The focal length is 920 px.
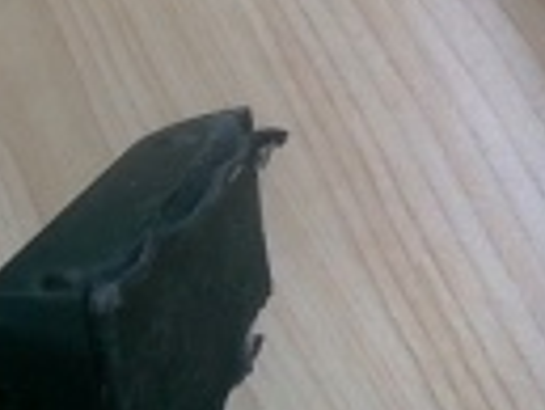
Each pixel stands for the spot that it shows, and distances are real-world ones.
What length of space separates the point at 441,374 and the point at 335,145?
57 millimetres

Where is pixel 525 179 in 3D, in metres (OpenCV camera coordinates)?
(0.053, -0.005, 0.189)

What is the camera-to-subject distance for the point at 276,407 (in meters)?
0.187

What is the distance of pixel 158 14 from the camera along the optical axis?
0.780 ft

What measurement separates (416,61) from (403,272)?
5.1cm

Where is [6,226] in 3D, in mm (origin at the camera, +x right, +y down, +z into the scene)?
(-56, 4, 225)

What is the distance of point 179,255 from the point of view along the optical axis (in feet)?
0.258

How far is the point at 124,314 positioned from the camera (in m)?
0.071

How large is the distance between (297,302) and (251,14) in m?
0.075

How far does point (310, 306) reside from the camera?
7.61 inches

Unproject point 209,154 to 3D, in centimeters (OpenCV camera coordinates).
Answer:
(-0.5, -0.5, 9.0)

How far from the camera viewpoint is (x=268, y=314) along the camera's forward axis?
0.196 m

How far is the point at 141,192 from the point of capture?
83 mm

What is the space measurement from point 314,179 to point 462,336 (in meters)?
0.049

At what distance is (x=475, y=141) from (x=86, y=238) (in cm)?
13.5

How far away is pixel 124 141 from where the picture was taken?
22.5 centimetres

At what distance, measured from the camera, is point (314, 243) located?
199 millimetres

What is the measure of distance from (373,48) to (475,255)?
0.189ft
